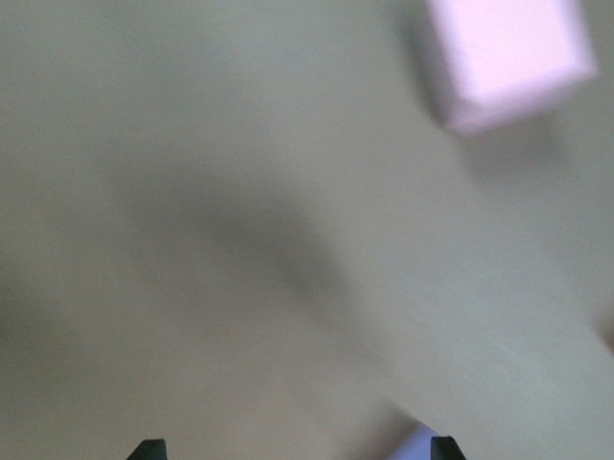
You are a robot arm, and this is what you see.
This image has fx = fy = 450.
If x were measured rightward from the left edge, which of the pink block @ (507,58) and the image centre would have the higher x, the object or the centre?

the object

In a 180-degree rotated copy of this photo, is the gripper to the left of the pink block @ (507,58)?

no

